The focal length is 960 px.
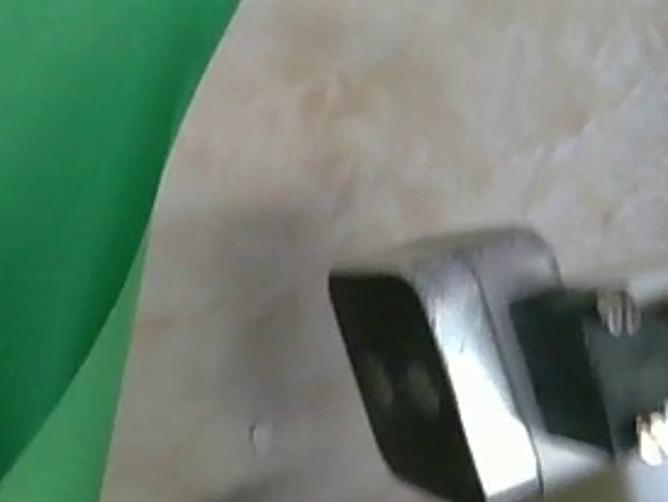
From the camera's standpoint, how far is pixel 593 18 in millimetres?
308

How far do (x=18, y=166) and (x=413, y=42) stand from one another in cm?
11.4

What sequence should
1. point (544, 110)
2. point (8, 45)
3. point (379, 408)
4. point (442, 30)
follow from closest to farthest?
point (8, 45)
point (379, 408)
point (442, 30)
point (544, 110)

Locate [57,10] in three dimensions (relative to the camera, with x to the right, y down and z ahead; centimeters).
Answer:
(-3.9, -3.4, 13.2)

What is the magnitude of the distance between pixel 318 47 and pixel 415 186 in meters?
0.053

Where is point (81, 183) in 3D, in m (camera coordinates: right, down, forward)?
(-0.037, -0.010, 0.140)

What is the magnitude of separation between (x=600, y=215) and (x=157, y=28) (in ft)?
0.752

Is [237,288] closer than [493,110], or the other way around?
[237,288]

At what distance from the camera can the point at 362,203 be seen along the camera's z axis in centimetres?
21.3

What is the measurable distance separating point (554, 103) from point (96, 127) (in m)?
0.183

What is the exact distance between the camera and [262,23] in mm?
174

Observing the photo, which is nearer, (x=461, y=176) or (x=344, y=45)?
(x=344, y=45)

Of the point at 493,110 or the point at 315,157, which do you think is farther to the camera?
the point at 493,110

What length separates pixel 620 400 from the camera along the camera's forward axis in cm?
13.6

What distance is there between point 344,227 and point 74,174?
0.265 feet

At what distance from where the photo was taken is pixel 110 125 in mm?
143

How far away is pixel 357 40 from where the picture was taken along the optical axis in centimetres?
20.1

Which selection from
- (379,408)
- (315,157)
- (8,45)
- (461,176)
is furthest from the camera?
(461,176)

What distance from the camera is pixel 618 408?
13.6 centimetres

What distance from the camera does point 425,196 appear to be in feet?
0.776

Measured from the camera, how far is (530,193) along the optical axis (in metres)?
0.290

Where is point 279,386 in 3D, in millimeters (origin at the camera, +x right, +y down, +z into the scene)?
(-11, 28, 196)

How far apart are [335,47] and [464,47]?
0.057 metres
